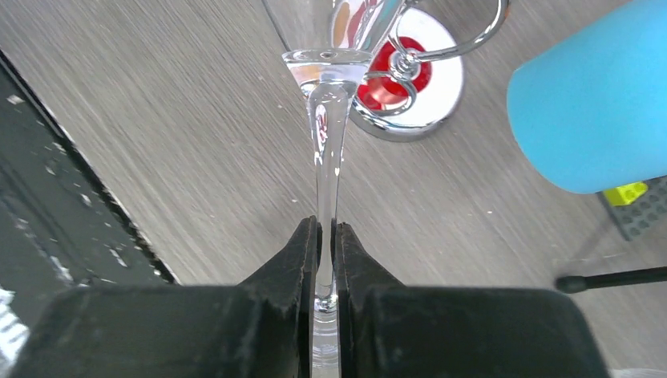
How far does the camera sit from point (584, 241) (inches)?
approx. 15.6 inches
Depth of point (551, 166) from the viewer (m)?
approx. 0.174 meters
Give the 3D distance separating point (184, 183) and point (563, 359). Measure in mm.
approx. 332 millimeters
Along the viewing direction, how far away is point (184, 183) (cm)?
approx. 32.2 centimeters
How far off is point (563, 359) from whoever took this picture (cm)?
approx. 3.0 centimeters
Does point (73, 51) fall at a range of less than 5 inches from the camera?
no
